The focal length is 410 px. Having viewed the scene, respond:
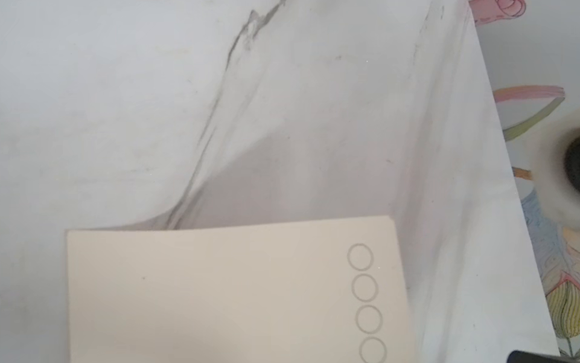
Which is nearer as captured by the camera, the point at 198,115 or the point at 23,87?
the point at 23,87

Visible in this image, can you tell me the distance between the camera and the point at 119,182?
103 millimetres

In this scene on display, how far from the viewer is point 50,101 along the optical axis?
9.3 centimetres

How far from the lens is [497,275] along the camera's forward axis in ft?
1.088

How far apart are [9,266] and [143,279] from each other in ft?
0.102

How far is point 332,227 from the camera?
0.404 ft

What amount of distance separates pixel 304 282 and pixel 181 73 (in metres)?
0.071

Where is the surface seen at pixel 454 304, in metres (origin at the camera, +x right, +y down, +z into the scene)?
(0.096, 0.071, 0.262)

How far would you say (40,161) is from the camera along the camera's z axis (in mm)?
88

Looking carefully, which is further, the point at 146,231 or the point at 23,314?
the point at 146,231

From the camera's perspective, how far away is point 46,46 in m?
0.095

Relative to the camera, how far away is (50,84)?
0.094 meters

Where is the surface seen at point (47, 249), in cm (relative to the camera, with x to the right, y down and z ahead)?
(-5.6, 1.4, 8.5)

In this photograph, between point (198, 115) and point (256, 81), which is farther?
point (256, 81)

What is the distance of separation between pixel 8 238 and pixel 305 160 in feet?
0.379

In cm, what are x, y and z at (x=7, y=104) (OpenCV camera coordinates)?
(-6.4, -1.7, 8.5)

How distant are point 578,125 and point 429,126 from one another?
159mm

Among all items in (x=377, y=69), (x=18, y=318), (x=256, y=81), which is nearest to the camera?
(x=18, y=318)

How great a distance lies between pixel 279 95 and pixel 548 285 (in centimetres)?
45.1

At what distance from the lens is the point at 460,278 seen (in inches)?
10.91

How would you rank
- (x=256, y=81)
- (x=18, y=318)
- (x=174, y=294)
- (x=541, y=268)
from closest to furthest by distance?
1. (x=18, y=318)
2. (x=174, y=294)
3. (x=256, y=81)
4. (x=541, y=268)

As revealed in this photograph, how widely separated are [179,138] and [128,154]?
0.063 feet

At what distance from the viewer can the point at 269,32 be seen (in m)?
0.170
